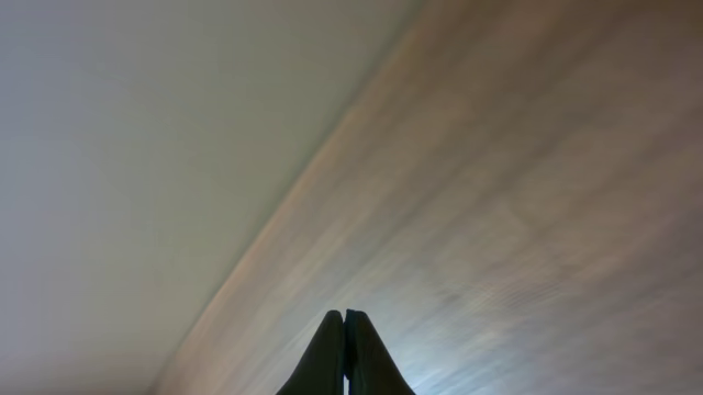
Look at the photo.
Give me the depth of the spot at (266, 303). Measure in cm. 60.0 centimetres.
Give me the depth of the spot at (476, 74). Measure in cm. 38.9 centimetres.
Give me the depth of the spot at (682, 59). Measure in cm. 25.0 centimetres.
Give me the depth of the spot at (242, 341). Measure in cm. 62.8 centimetres.
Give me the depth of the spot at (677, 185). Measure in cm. 23.3 centimetres.
